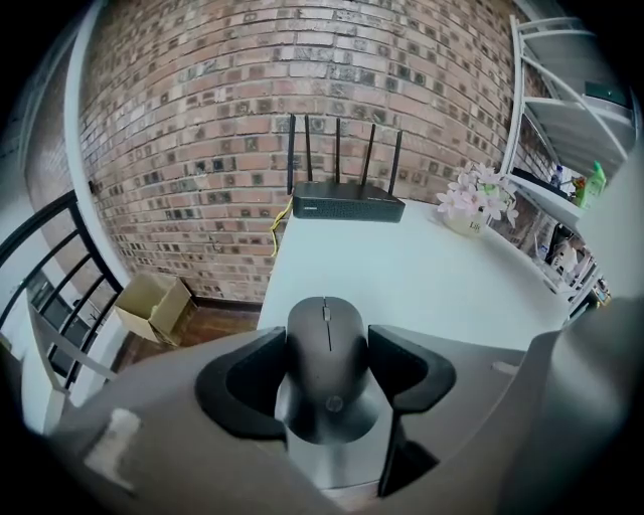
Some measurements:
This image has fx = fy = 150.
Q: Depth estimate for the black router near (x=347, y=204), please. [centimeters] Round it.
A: Measured from the camera, the black router near (x=347, y=204) is 29 centimeters away.
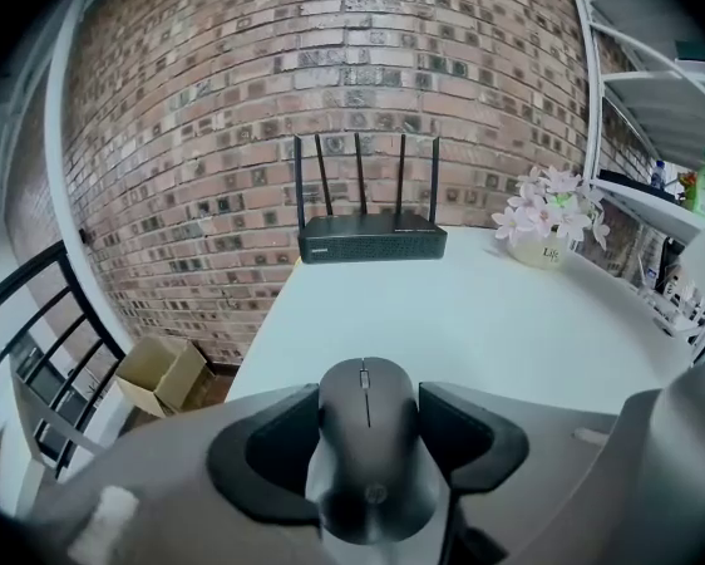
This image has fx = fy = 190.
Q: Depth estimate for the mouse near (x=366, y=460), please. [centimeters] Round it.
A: Measured from the camera, the mouse near (x=366, y=460) is 8 centimeters away.
